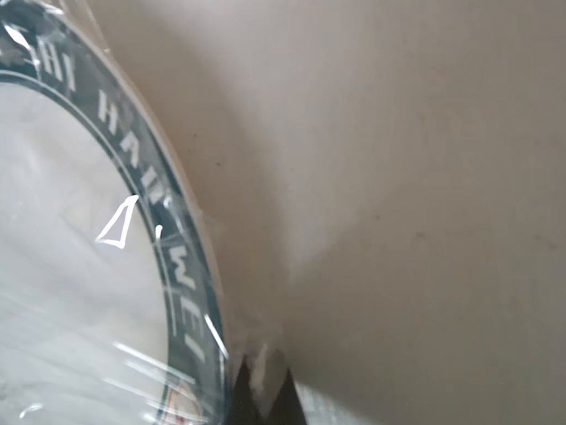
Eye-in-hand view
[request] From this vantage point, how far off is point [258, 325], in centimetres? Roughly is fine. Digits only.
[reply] 10
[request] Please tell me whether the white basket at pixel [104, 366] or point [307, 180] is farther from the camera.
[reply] Not in frame
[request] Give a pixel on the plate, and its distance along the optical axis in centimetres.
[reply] [39, 237], 11 cm
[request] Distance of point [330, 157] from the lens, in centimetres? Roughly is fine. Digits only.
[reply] 8
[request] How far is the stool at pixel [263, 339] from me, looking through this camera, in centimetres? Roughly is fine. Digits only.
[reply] No stool in view
